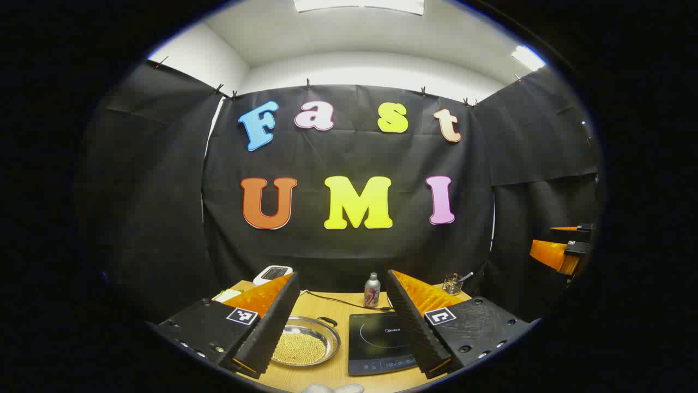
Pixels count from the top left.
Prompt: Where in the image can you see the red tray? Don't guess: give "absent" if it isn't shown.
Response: absent

